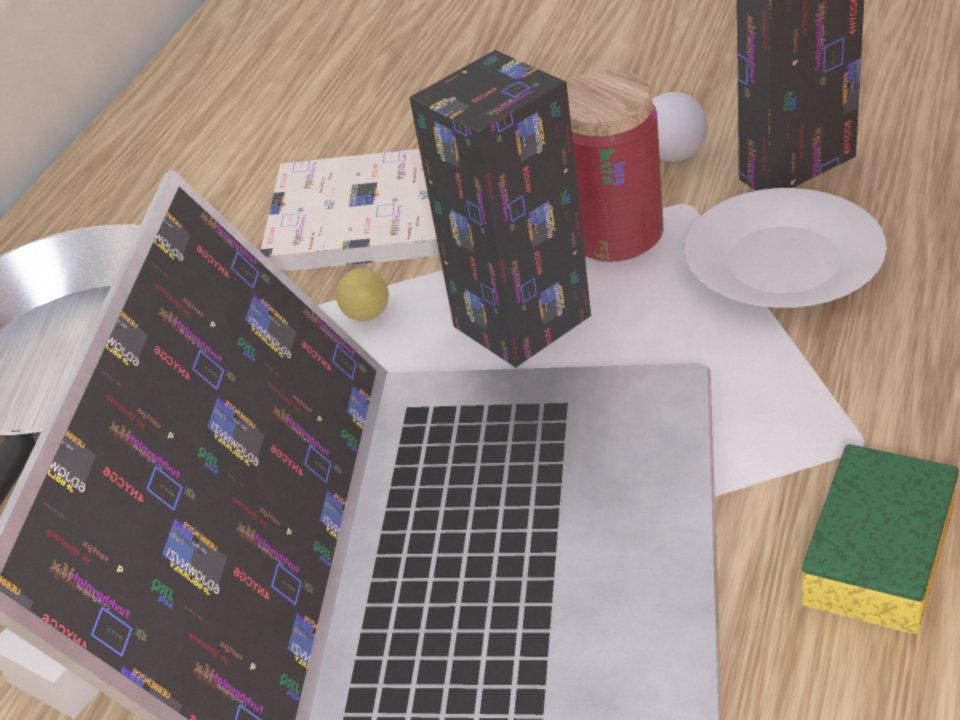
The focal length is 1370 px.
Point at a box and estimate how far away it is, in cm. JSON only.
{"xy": [504, 203], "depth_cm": 89.0}
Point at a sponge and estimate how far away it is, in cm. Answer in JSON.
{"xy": [880, 538], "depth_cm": 77.2}
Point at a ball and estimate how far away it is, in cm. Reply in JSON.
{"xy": [362, 294], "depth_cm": 101.0}
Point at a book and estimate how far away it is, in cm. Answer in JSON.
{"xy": [350, 212], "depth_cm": 112.1}
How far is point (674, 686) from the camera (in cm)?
74.5
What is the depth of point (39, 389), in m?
1.024
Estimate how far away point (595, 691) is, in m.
0.749
